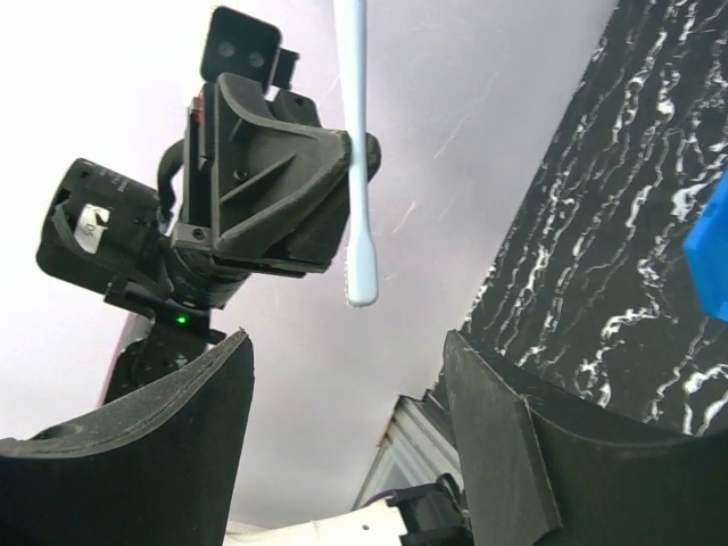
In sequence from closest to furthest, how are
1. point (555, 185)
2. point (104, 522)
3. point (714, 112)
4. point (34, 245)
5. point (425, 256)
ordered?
1. point (104, 522)
2. point (714, 112)
3. point (34, 245)
4. point (555, 185)
5. point (425, 256)

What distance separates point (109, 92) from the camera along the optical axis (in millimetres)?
594

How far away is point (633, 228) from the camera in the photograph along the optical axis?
559 millimetres

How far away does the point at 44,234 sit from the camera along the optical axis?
27.3cm

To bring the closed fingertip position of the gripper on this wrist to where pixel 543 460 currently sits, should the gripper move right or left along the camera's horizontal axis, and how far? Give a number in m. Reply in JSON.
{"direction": "right", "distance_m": 0.037}

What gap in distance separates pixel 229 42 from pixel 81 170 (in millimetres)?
109

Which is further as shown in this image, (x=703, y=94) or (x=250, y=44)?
(x=703, y=94)

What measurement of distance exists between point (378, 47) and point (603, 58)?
330 mm

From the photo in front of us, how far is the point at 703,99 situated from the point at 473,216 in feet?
1.098

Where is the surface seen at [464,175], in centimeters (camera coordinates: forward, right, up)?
(77.2, 15.7, 15.1)

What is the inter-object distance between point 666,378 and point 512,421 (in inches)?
18.11

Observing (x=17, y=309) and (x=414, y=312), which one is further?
(x=414, y=312)

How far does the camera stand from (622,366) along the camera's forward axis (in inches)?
19.86

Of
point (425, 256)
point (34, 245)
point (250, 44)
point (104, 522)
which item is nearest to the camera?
point (104, 522)

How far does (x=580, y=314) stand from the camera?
578 mm

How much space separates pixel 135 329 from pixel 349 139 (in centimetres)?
22.0

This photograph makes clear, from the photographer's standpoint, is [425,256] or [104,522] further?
[425,256]

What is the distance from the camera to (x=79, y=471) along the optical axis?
0.054 m

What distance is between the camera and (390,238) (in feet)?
2.482

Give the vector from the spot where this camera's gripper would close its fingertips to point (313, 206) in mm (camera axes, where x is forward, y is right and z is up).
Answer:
(45, -10, 45)

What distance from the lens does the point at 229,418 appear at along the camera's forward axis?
11.7cm

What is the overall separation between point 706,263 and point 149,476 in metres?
0.419

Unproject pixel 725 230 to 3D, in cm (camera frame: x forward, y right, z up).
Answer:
(36.9, 27.0, 3.2)

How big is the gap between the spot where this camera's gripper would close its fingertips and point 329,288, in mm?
594

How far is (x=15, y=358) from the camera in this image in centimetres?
62.4

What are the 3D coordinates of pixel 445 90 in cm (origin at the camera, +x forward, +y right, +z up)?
(73.1, 12.0, 26.9)

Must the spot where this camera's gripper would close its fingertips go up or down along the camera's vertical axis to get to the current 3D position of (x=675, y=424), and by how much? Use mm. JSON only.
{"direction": "down", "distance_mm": 116}
